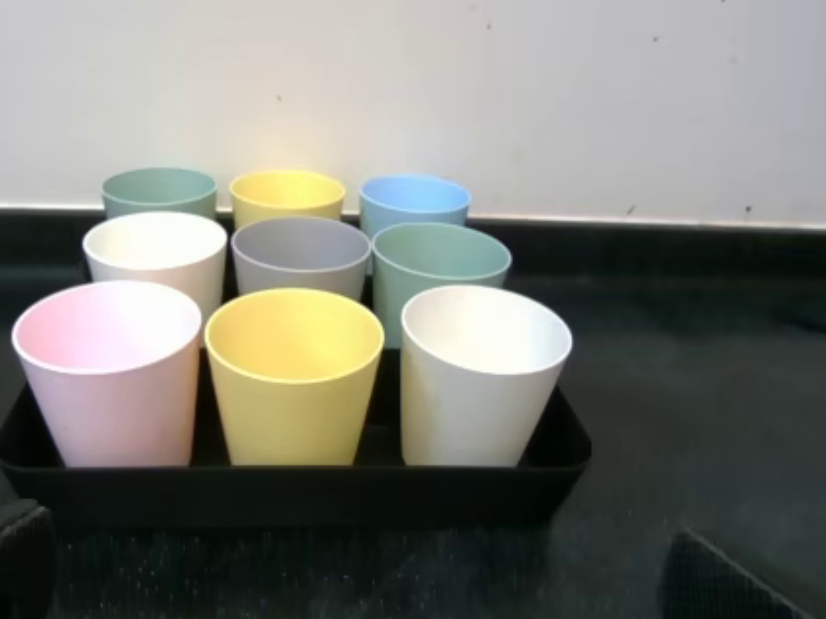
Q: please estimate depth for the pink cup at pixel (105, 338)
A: 11.7 in
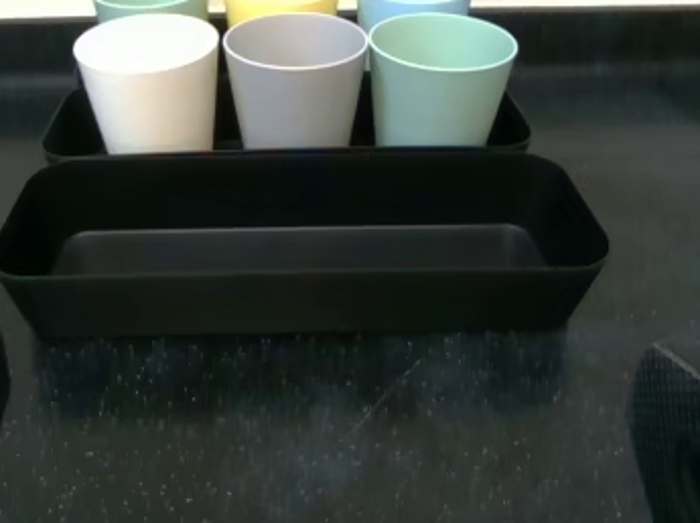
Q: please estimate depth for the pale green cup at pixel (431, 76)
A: 12.5 in
